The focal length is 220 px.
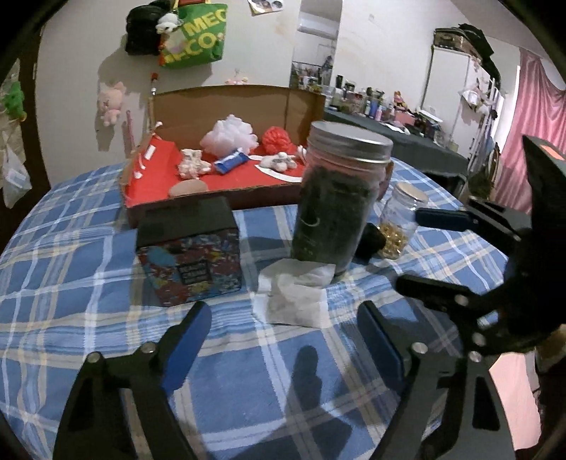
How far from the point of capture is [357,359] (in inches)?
5.38

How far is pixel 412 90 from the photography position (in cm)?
128.0

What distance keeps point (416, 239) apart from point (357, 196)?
0.611ft

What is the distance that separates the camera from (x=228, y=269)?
0.496ft

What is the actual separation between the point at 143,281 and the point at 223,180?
0.631 feet

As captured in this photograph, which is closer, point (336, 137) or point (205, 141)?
point (336, 137)

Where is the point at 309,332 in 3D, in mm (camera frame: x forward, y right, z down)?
(152, 19, 64)

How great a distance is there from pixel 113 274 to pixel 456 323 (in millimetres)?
270

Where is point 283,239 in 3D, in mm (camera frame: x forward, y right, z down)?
(224, 0, -6)

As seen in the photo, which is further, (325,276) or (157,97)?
(157,97)

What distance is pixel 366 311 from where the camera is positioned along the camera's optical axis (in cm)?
9.8

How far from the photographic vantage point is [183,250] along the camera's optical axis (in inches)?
4.86

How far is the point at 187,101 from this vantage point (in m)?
0.319

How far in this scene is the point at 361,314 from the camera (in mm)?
106

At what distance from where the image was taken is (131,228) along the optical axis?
19.6cm

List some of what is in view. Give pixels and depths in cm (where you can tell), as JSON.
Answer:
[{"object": "tall jar", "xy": [335, 198], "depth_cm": 13.4}, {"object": "blue plaid tablecloth", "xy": [70, 268]}, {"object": "white tissue", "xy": [293, 297], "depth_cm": 15.9}]

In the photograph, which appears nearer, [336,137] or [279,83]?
[336,137]

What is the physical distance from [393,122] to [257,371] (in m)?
1.553
